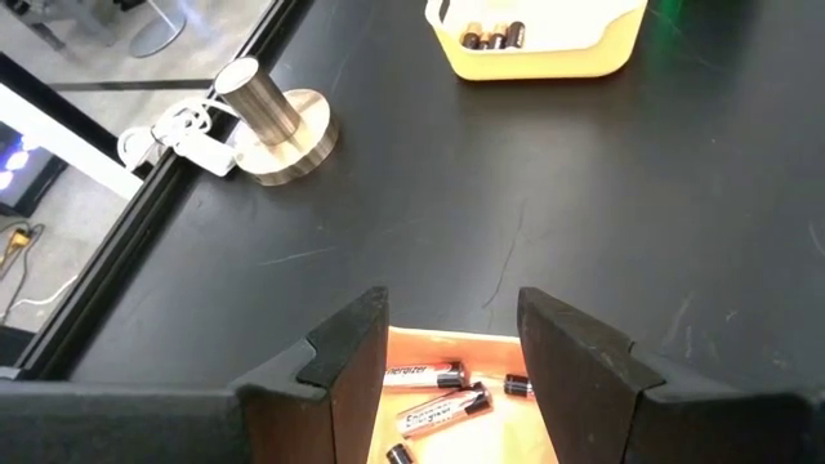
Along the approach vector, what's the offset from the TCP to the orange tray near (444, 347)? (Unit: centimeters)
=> Still 10.4 cm.
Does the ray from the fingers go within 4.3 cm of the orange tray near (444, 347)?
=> Nope.
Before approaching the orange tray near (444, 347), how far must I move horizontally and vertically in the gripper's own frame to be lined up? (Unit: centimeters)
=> It's 0.5 cm right and 8.4 cm down.
